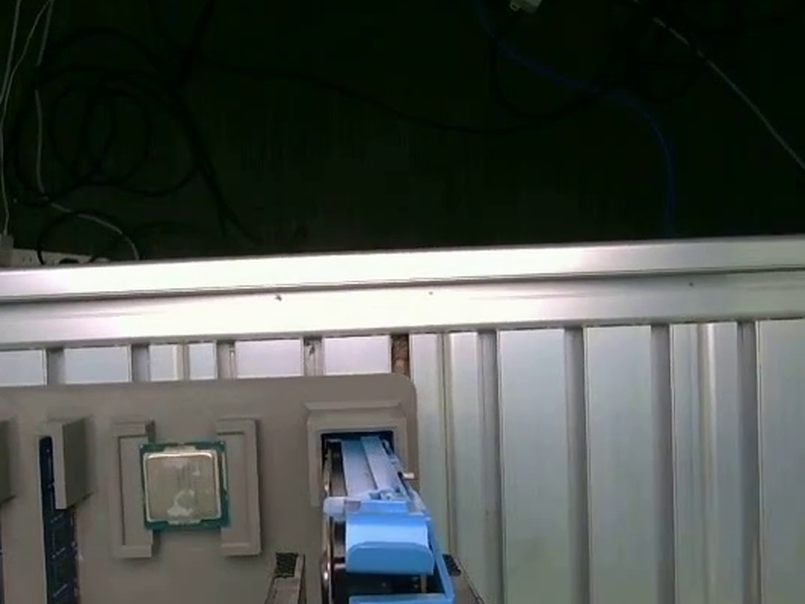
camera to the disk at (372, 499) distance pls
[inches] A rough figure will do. 6 in
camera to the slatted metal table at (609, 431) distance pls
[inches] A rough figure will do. 11 in
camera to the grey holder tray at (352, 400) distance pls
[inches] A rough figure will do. 11 in
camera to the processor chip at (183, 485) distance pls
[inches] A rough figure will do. 10 in
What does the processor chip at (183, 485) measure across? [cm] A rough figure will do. 4 cm
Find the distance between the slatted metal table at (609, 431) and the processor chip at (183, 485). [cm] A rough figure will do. 20 cm
